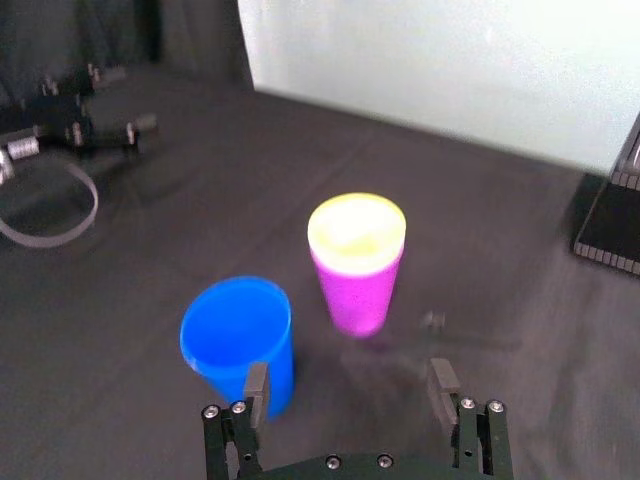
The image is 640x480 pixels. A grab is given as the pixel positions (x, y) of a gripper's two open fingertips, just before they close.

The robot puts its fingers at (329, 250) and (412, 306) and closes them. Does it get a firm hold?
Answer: No

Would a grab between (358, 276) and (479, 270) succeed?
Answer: No

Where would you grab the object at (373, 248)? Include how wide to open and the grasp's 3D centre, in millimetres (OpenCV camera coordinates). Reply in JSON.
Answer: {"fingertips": [[297, 261], [417, 258]], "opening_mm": 83, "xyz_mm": [23, 9, 274]}

